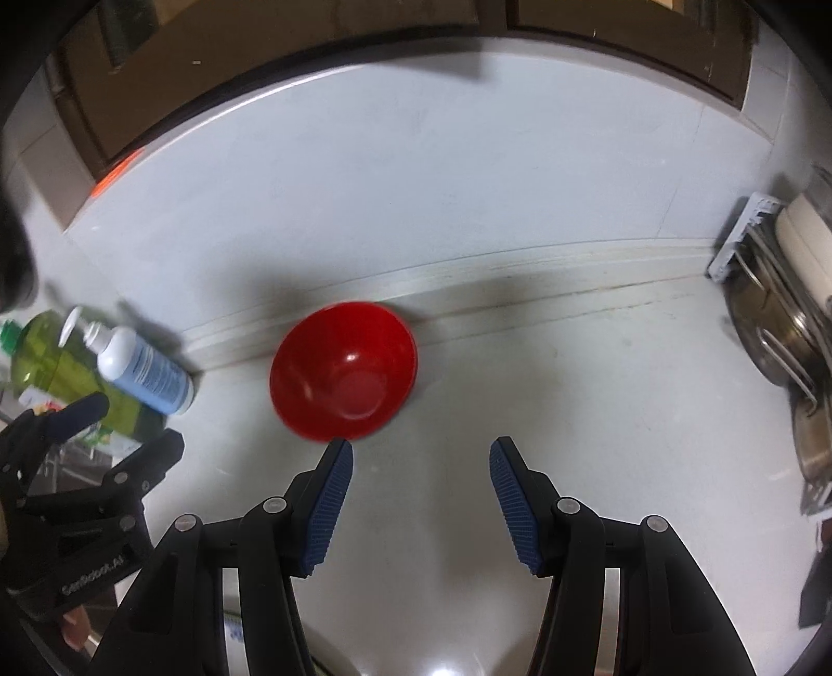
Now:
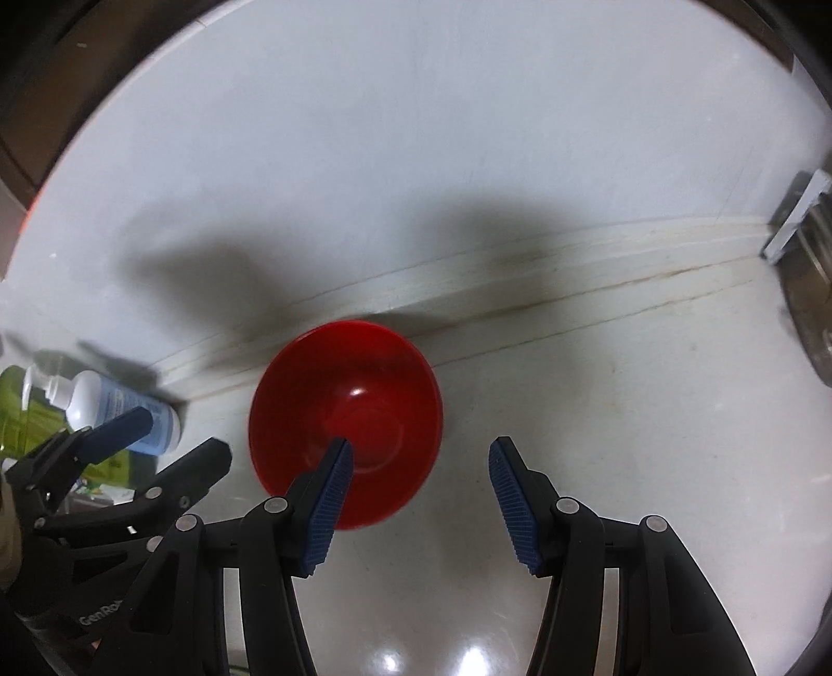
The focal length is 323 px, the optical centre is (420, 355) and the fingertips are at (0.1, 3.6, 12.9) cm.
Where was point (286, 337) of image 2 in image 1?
[300, 315]
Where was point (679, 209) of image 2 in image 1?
[625, 231]
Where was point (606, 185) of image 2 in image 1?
[558, 212]
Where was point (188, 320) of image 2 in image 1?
[220, 297]
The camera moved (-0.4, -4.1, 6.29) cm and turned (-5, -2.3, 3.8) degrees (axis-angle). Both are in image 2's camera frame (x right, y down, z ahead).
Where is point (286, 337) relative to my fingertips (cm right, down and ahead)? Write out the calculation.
In image 1: (300, 315)
Lens distortion: small
Corrected for the turn = (300, 315) rotated by (5, 2.3, -3.8) degrees = (310, 294)
Parallax in y = 294 − 337 = -43 px
Pixels from centre = 294 − 355 = -61 px
Depth = (focal length × move down − pixels from centre × move ahead) ÷ parallax = (323 × (-4.1) − (-61) × 6.29) ÷ (-43) = (-1324.3 − (-383.69)) ÷ (-43) = -940.61 ÷ (-43) = 21.9 cm
Right of the camera ≈ -9.7 cm
Down from the camera ≈ -1.3 cm
Offset = (right, down, depth) − fingertips = (-9.7, -1.3, 21.9) − (0.1, 3.6, 12.9) = (-9.8, -4.9, 9.0) cm
Would the fingertips close on that exact spot? no
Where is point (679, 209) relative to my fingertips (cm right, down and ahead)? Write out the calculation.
In image 1: (625, 231)
Lens distortion: too large to triangulate
Depth by eye ≈ 17.8 cm
Right of the camera ≈ 21.2 cm
Down from the camera ≈ -11.9 cm
Offset = (right, down, depth) − fingertips = (21.2, -11.9, 17.8) − (0.1, 3.6, 12.9) = (21.1, -15.5, 4.9) cm
Would the fingertips close on that exact spot? no
